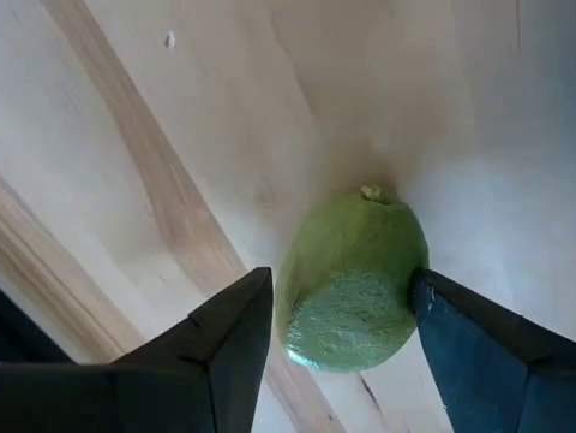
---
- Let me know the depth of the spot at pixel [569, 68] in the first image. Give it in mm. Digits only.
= 96
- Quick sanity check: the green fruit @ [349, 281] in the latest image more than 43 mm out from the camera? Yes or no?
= Yes.
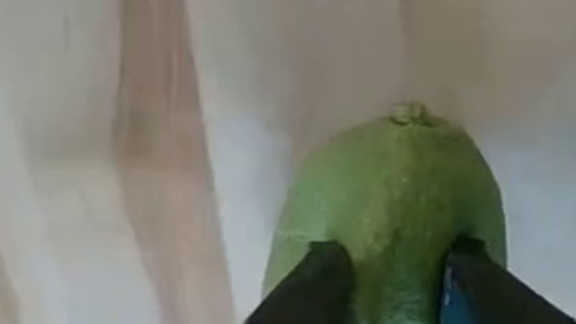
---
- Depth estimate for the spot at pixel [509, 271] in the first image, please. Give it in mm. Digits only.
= 128
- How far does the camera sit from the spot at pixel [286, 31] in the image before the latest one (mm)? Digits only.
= 100
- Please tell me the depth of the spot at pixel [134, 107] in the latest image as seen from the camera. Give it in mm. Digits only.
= 145
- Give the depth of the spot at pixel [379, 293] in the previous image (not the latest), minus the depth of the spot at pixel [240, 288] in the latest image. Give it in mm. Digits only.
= -60
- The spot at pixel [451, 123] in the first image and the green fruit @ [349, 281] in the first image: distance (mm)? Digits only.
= 53
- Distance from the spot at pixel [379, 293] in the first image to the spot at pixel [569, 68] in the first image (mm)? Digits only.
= 76
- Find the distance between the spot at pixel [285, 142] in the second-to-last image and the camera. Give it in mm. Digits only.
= 115
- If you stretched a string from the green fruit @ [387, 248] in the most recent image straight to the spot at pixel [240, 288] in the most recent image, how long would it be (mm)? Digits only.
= 62
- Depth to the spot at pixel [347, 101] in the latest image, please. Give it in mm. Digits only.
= 138
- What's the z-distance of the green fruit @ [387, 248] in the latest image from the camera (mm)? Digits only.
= 107
